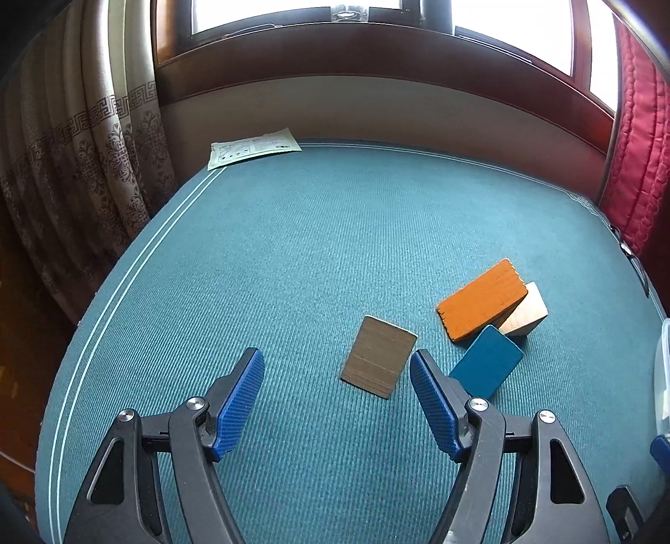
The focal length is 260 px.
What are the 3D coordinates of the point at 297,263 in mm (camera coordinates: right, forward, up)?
(-29, 195, 15)

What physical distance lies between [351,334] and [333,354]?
18 millimetres

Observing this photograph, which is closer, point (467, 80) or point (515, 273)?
point (515, 273)

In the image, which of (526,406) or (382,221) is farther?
(382,221)

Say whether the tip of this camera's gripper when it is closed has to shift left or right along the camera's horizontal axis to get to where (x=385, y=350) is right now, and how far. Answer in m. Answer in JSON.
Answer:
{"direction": "right", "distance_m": 0.026}

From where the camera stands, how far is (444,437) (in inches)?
2.71

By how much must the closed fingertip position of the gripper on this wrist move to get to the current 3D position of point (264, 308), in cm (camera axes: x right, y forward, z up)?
(-4.7, 3.7, 1.8)

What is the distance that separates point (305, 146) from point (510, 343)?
1.266ft

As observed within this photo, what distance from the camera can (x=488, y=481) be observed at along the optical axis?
40 millimetres

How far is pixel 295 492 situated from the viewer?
0.306 feet

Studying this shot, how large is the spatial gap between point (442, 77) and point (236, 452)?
1.844 ft

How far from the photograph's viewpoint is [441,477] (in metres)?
0.095

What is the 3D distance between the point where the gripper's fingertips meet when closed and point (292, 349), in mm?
31

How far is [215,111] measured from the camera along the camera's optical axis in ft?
1.325

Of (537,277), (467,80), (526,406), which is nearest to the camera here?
(526,406)

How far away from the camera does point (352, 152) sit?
0.349 meters

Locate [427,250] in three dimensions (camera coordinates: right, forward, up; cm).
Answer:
(7.8, 20.6, 2.8)

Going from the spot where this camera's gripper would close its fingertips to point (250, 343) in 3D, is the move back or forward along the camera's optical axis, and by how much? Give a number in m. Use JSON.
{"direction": "forward", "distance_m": 0.019}

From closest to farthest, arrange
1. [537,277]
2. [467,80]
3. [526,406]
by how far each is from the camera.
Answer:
1. [526,406]
2. [537,277]
3. [467,80]

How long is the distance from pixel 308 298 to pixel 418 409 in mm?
99

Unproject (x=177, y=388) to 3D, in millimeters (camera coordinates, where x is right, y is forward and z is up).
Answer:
(-95, 125, -64)

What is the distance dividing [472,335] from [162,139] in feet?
2.153

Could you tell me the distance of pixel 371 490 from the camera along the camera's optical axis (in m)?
0.094

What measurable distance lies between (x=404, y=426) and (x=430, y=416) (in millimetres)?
41

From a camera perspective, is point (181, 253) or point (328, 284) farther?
point (181, 253)

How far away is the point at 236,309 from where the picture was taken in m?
0.166

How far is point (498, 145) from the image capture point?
0.383 m
